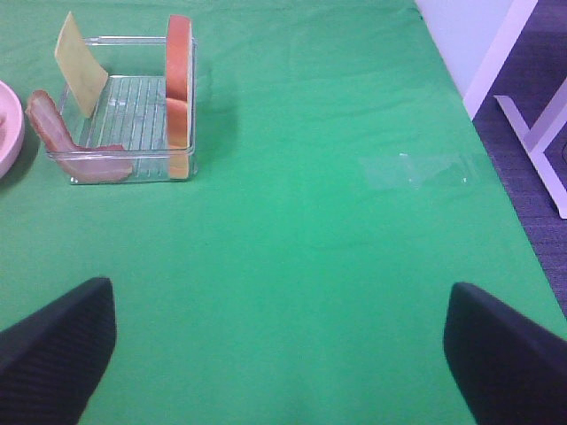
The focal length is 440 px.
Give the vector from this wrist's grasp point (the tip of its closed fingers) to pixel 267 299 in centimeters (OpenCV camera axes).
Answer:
(-1.3, 5.5, 25.1)

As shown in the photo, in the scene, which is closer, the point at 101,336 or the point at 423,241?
the point at 101,336

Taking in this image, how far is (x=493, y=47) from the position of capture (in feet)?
1.774

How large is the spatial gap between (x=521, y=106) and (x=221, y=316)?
1701mm

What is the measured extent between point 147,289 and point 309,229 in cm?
15.3

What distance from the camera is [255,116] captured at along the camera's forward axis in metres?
0.516

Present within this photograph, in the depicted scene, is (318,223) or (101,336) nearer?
(101,336)

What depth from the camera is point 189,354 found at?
34.0 centimetres

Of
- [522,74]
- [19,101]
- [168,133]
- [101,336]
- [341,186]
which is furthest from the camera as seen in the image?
[522,74]

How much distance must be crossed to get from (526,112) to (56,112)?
170.5 cm

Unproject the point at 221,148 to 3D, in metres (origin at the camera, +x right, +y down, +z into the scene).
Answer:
(-0.068, -0.052, 0.480)

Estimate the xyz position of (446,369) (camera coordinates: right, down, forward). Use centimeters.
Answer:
(12.4, 13.3, 34.2)

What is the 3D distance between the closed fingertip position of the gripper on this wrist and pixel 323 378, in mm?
240

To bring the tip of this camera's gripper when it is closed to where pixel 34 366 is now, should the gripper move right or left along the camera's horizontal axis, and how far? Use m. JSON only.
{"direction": "left", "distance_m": 0.046}

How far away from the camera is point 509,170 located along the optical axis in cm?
150.9

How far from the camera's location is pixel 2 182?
433 mm

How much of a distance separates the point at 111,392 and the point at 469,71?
541mm

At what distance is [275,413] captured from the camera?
0.317 meters

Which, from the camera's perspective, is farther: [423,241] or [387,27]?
[387,27]

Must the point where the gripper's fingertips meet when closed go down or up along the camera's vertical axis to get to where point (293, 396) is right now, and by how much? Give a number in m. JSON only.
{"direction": "down", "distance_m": 0.114}

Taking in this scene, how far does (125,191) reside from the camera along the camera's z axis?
1.428 feet

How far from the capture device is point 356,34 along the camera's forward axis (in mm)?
635

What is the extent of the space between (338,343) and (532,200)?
132.4 cm

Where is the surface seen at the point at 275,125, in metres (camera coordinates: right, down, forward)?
(-0.009, -0.082, 0.508)

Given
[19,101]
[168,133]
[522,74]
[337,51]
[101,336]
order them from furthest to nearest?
[522,74], [337,51], [19,101], [168,133], [101,336]

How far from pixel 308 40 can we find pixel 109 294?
0.566 m

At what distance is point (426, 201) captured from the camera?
0.447m
